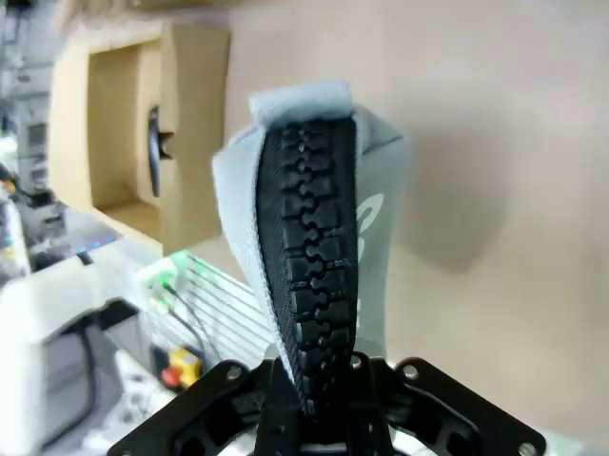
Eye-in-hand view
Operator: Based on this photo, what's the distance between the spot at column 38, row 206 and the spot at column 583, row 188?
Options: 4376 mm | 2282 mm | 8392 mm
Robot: 2282 mm
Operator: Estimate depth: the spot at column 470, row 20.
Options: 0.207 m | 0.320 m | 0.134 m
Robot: 0.207 m
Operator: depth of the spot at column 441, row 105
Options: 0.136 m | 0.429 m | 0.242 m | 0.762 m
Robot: 0.242 m
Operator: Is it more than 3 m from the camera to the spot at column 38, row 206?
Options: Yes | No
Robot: No
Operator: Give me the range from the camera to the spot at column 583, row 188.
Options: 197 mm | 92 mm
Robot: 197 mm
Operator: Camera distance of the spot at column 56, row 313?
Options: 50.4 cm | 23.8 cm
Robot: 50.4 cm
